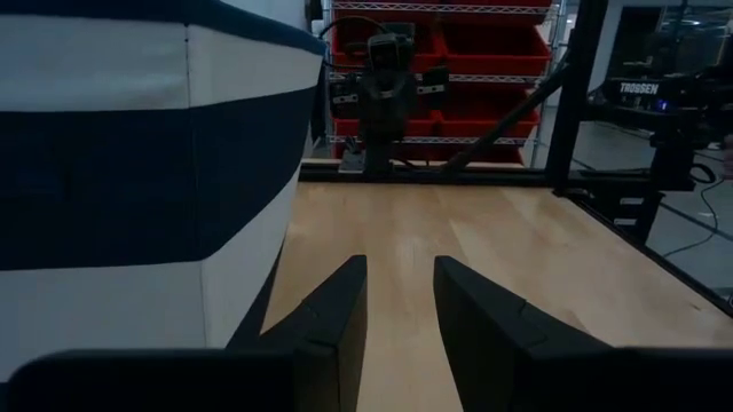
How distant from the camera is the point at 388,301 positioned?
0.403 metres

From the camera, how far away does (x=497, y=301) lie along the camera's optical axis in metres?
0.076

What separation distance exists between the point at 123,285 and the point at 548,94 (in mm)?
763

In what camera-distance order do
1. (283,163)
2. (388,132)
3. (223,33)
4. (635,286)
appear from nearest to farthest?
(223,33), (283,163), (635,286), (388,132)

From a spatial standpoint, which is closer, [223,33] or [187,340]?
[223,33]

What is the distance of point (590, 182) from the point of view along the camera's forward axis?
757mm

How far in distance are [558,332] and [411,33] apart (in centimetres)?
61.4

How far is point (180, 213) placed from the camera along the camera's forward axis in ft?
0.498

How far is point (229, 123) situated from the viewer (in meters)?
0.158

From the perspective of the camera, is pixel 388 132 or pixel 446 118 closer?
pixel 388 132

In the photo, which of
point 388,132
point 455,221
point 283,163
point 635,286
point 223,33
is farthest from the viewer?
point 388,132

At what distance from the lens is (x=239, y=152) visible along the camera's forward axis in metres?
0.175

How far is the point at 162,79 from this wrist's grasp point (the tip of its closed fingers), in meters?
0.105

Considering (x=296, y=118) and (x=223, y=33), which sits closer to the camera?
(x=223, y=33)

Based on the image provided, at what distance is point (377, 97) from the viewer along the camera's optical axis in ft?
1.745

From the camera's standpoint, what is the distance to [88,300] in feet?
0.540

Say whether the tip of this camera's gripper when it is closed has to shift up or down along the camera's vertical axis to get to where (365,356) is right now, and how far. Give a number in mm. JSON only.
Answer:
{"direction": "down", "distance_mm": 111}

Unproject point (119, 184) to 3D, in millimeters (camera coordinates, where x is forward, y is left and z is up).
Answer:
(142, 96, 10)

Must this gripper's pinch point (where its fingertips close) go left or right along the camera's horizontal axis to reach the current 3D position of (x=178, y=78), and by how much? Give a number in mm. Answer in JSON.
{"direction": "left", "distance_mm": 76}

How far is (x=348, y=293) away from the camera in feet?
0.261

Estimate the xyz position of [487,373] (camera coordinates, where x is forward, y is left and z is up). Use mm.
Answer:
(70, -23, -31)

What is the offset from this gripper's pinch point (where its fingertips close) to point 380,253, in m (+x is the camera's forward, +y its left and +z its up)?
(0.390, -0.005, -0.040)

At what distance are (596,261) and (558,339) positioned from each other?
0.512 meters

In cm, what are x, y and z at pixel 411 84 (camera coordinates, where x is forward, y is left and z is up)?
(54.2, -6.2, 18.4)

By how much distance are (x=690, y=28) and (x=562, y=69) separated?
12.933ft

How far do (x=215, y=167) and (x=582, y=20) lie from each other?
0.733m

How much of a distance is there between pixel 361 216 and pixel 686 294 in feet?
1.419
